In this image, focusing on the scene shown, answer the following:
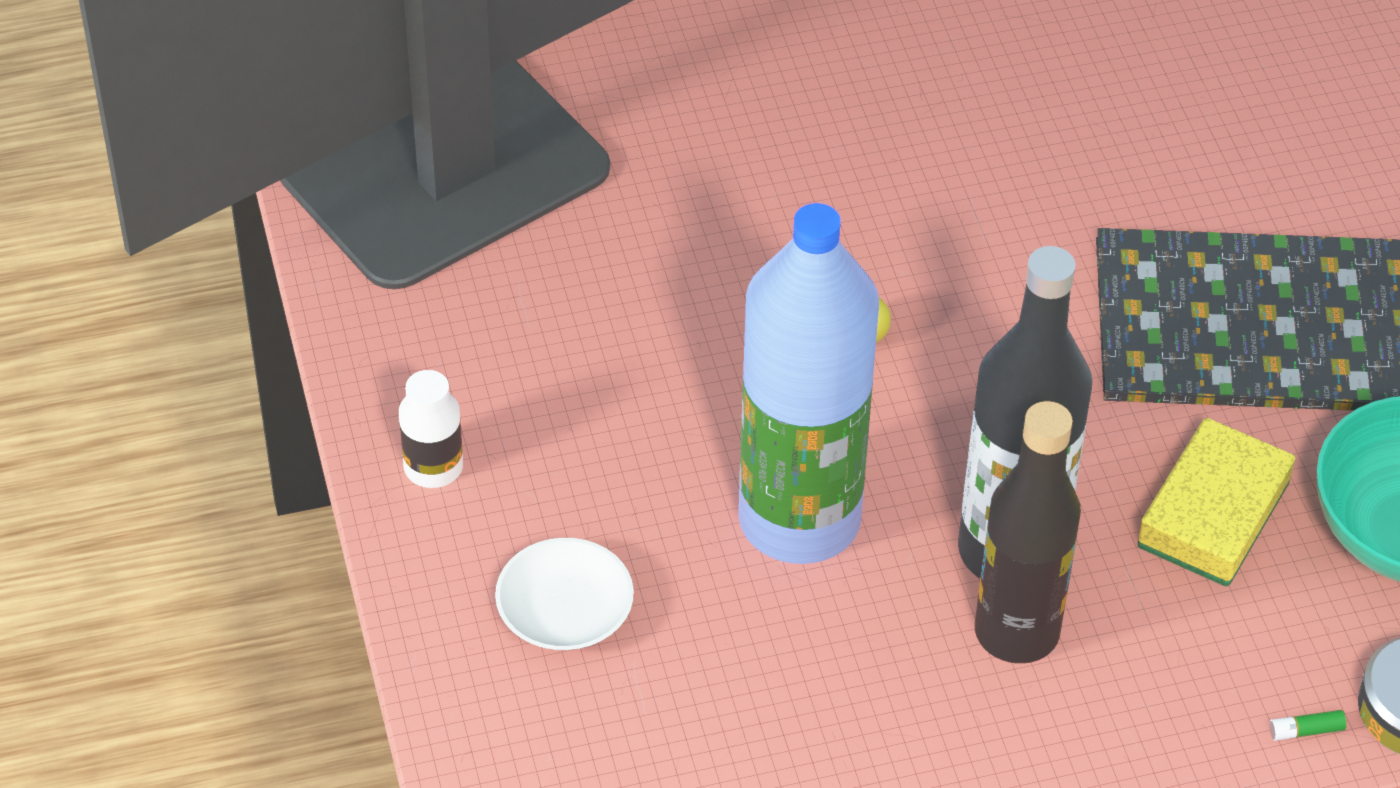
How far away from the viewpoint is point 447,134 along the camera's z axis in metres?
2.468

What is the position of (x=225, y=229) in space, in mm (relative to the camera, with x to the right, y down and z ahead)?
(-487, -169, 3363)

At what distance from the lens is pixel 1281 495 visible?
2351 mm

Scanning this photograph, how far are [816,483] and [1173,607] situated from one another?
0.890ft

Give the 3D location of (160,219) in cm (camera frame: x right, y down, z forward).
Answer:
(-39.0, -12.6, 236.9)

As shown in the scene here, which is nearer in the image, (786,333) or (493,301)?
(786,333)

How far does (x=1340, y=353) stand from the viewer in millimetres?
2426

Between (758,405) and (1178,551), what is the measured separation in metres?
0.330

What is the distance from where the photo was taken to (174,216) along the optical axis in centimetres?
237.6

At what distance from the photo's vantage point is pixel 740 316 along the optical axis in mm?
2457

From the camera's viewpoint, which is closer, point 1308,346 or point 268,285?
point 1308,346

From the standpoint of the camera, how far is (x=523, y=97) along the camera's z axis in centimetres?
258.5

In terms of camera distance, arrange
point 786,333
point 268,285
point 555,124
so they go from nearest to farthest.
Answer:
point 786,333
point 555,124
point 268,285

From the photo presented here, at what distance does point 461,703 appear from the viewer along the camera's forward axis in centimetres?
223.4

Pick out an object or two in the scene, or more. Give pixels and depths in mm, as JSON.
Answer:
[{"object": "monitor", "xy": [341, 119], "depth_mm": 2422}]

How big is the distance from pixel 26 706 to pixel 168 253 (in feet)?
1.833

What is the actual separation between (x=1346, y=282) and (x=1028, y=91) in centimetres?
30.8

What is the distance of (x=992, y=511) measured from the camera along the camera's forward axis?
7.112 ft
